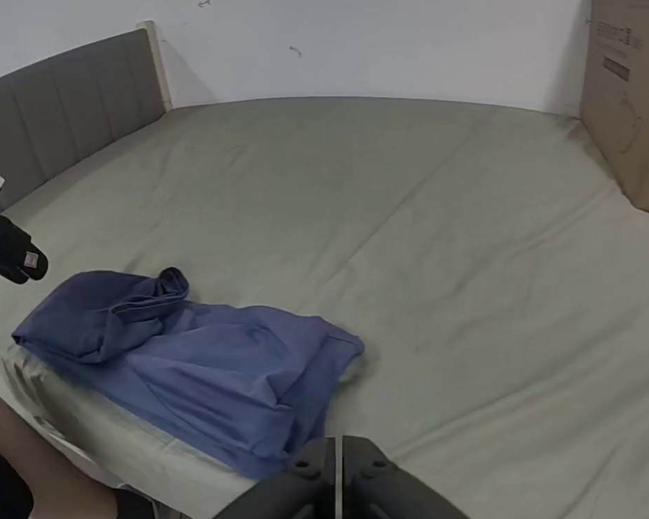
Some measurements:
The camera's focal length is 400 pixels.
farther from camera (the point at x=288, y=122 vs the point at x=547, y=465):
the point at x=288, y=122
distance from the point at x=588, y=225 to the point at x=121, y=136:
1416 mm
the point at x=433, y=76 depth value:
1133 mm
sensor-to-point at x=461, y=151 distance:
788 mm
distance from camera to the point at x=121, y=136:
1268 mm
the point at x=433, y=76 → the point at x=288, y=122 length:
491 mm
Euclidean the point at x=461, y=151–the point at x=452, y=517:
820 mm
